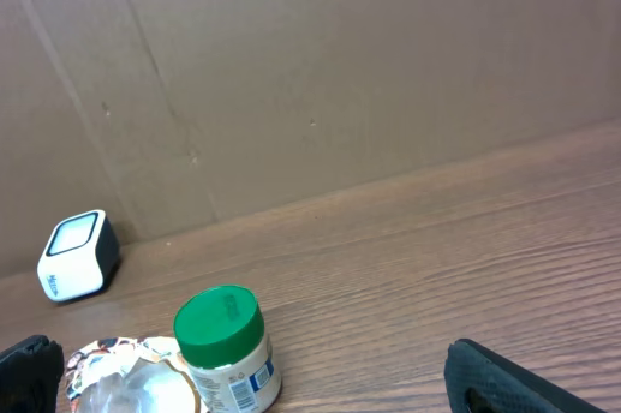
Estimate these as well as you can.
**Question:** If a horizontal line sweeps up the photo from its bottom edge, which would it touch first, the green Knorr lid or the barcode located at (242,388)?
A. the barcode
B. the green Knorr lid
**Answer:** A.

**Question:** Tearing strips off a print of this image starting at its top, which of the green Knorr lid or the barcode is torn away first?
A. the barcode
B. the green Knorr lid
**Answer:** B.

